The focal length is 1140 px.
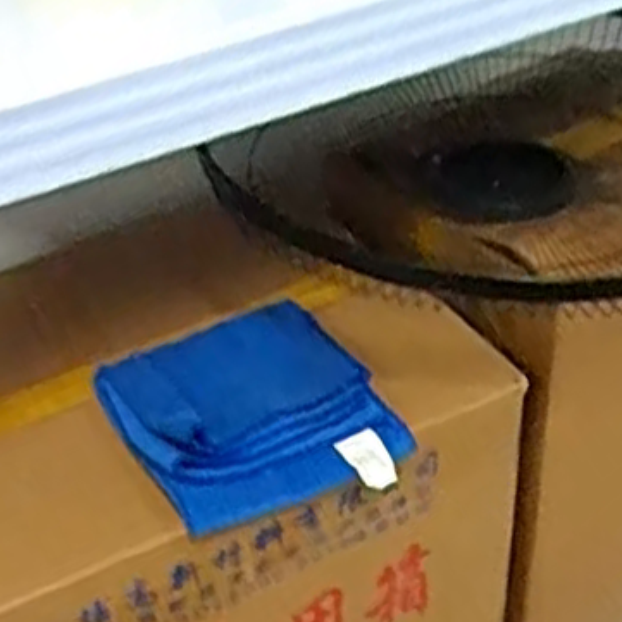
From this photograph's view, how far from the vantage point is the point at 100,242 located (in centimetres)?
103.6

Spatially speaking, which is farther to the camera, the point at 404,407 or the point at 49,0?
the point at 404,407

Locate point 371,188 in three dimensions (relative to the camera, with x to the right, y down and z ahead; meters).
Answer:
(0.055, -0.112, 1.075)

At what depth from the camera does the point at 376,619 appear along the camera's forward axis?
93.7 centimetres

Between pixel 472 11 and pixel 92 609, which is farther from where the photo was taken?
pixel 92 609

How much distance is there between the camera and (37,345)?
0.99 metres

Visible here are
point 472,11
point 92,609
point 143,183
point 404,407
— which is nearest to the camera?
point 472,11

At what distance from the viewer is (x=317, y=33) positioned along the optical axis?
625 millimetres

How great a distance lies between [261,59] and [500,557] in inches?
21.14

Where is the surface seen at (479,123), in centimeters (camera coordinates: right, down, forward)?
(16.0, -17.7, 111.9)

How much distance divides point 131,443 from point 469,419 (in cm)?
25.3

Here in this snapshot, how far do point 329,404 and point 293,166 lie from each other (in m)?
0.27

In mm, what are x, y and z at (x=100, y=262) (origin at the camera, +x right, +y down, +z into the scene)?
(-187, -42, 1017)

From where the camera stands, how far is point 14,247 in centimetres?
100.9

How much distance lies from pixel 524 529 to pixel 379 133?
375 millimetres

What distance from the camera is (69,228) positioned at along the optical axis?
3.311ft

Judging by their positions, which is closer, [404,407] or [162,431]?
[162,431]

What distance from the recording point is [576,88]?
114.4cm

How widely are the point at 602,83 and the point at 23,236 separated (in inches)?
22.58

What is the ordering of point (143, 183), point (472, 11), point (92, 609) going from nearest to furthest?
1. point (472, 11)
2. point (92, 609)
3. point (143, 183)

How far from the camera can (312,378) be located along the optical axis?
841mm

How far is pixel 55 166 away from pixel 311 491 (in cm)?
31.4

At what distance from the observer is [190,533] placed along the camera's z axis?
30.42 inches
